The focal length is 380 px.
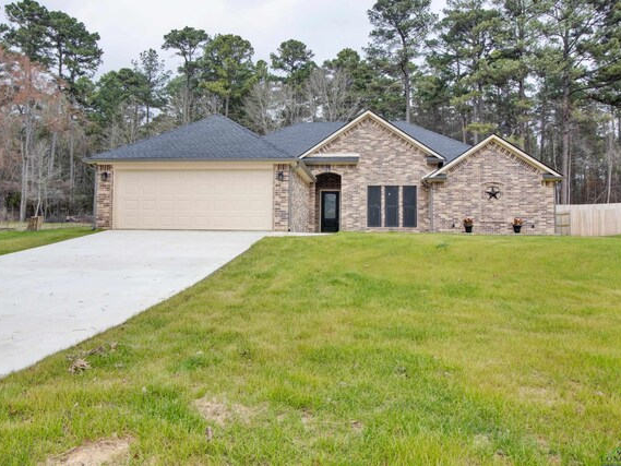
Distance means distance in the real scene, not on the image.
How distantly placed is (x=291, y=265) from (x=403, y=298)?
252cm

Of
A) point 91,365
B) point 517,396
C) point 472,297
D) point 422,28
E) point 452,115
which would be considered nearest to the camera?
point 517,396

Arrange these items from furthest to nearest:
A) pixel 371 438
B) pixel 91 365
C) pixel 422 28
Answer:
1. pixel 422 28
2. pixel 91 365
3. pixel 371 438

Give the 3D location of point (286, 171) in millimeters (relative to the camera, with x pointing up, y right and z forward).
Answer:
(2053, -812, 12726)

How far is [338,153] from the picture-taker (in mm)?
16599

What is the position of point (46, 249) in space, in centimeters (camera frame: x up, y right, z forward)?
(-41, -659, 930)

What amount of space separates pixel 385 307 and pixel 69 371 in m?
3.45

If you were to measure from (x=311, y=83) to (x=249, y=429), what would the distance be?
104 ft

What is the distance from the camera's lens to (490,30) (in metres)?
27.4

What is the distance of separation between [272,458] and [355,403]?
72cm

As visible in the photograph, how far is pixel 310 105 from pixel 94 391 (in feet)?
100

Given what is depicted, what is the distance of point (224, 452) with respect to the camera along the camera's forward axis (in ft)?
6.21

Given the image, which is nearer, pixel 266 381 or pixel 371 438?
pixel 371 438

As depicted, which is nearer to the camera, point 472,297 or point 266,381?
point 266,381

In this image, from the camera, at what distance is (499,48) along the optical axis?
2772 cm

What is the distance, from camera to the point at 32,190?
27.5 m

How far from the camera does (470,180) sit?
15.7 meters

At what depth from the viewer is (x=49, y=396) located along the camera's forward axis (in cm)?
237

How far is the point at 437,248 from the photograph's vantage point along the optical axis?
8.76m

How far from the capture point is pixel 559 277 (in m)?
6.55

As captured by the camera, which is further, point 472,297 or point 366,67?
point 366,67

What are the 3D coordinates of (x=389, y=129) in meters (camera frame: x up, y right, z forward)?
(4.47, 3.38, 16.45)

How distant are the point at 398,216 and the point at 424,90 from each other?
18254mm
